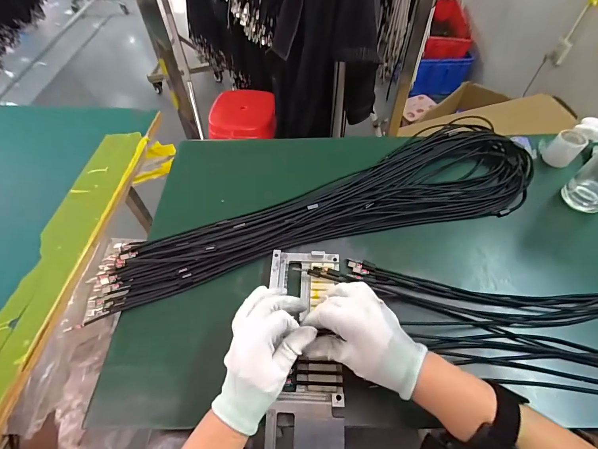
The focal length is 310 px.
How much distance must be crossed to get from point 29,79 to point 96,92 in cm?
40.5

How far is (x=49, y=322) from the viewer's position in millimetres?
416

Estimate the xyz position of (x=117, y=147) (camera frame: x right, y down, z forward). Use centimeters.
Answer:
(-35.3, -14.9, 60.6)

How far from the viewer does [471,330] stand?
41.3 cm

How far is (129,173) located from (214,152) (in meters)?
0.184

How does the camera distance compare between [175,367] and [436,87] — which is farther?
[436,87]

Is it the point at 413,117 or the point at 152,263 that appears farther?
the point at 413,117

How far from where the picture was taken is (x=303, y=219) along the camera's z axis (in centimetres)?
50.2

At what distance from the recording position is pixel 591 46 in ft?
3.692

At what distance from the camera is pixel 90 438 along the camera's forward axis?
0.629 m

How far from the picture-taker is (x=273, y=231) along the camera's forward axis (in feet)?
1.611

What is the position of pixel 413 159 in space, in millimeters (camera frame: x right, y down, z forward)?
(209, -120, 573)

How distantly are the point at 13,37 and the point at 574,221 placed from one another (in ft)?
9.001

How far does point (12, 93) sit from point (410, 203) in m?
2.531

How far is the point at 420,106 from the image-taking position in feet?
5.377

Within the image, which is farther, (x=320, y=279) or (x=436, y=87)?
(x=436, y=87)

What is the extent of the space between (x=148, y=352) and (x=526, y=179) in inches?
25.19

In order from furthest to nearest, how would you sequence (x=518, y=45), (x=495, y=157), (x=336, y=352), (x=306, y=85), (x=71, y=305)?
(x=518, y=45)
(x=306, y=85)
(x=495, y=157)
(x=71, y=305)
(x=336, y=352)

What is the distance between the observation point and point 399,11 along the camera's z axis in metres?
0.902

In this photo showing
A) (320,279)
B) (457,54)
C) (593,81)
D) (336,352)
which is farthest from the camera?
(457,54)

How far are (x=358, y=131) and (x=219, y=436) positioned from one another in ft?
4.626

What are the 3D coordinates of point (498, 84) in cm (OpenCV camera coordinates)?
(102.9, -72.2, 160.5)

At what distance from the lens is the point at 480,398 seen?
0.298m
